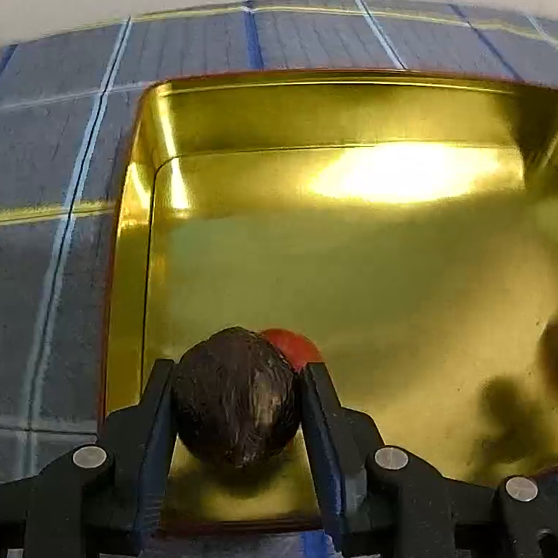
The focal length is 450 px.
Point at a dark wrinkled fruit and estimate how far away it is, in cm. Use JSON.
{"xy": [236, 398], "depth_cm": 10.0}
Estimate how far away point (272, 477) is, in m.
0.136
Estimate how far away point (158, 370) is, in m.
0.108
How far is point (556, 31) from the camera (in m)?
0.345
